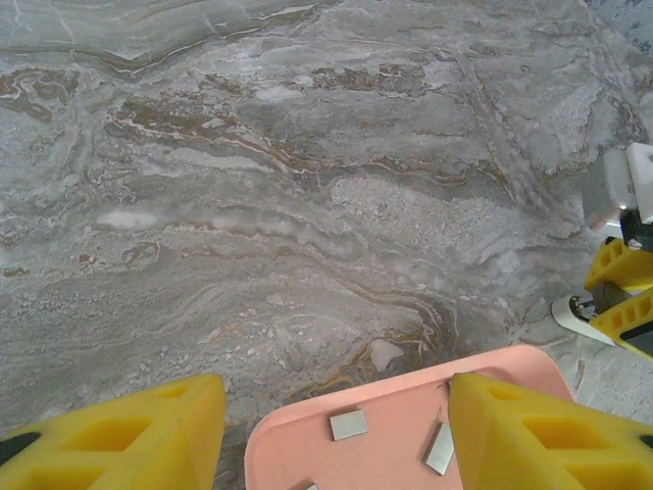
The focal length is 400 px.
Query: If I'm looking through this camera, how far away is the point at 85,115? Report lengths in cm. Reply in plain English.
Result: The image puts the point at 85,115 at a depth of 27.1 cm.
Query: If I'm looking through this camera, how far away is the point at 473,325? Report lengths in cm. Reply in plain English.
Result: The image puts the point at 473,325 at a depth of 27.8 cm.
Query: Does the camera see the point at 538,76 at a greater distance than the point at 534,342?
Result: Yes
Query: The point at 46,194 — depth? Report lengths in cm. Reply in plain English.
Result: The camera depth at the point at 46,194 is 24.0 cm.
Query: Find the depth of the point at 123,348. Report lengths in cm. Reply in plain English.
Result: In this image, the depth of the point at 123,348 is roughly 21.4 cm.
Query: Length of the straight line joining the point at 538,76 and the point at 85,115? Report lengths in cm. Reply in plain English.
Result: The straight-line distance between the point at 538,76 and the point at 85,115 is 44.8 cm.
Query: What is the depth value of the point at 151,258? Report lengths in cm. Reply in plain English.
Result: The point at 151,258 sits 23.9 cm from the camera.
